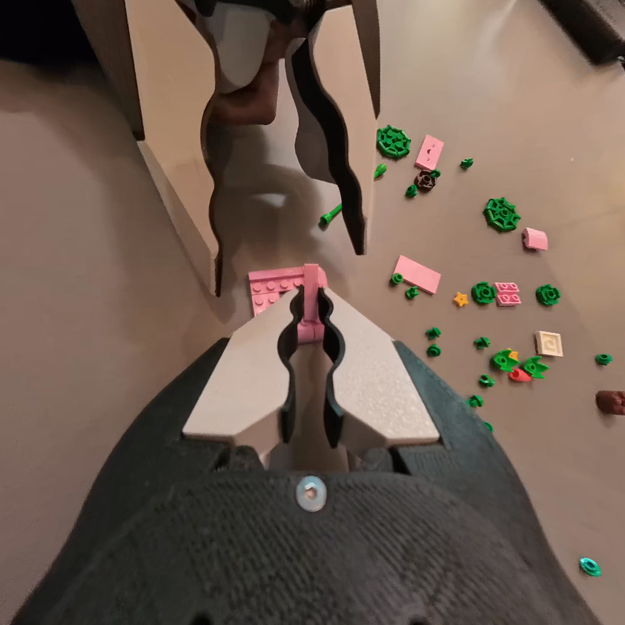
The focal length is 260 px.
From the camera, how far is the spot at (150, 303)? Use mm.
149 millimeters
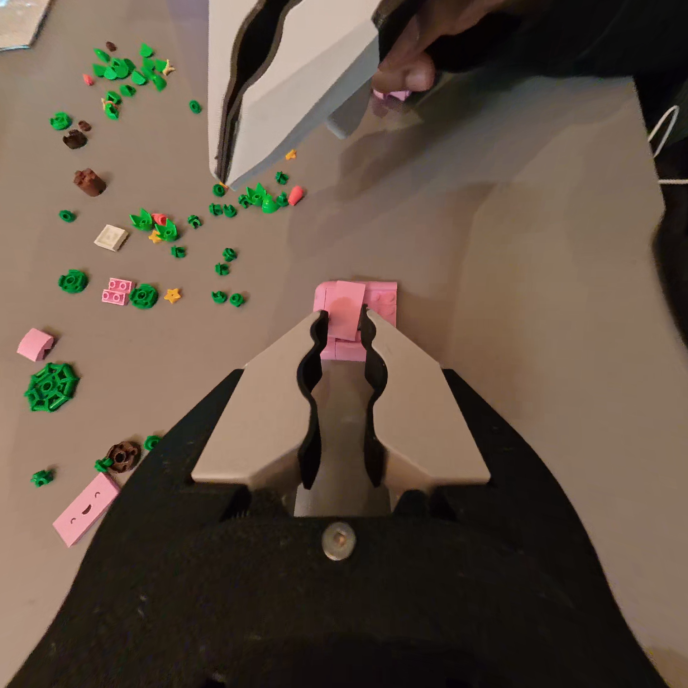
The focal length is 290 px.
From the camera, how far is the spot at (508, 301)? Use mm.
164 millimeters
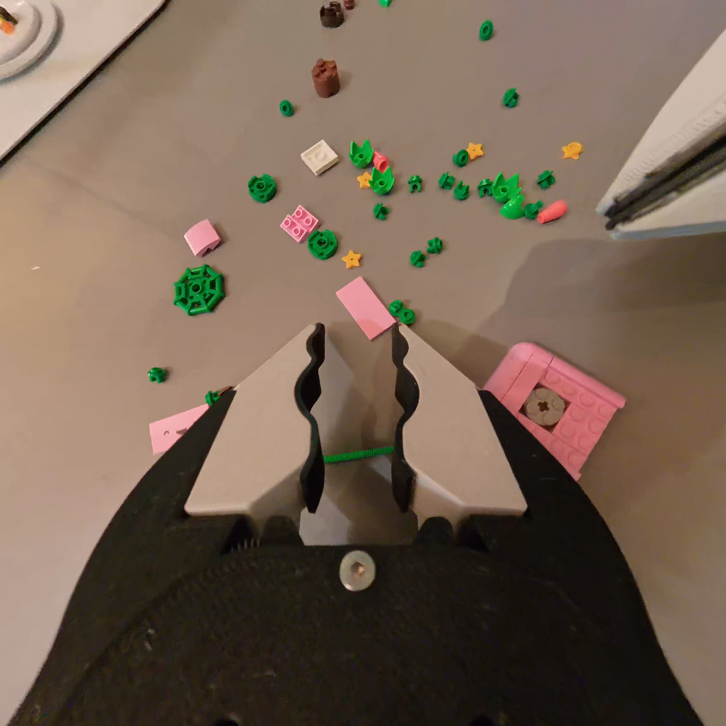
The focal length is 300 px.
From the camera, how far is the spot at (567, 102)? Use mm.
171 millimeters
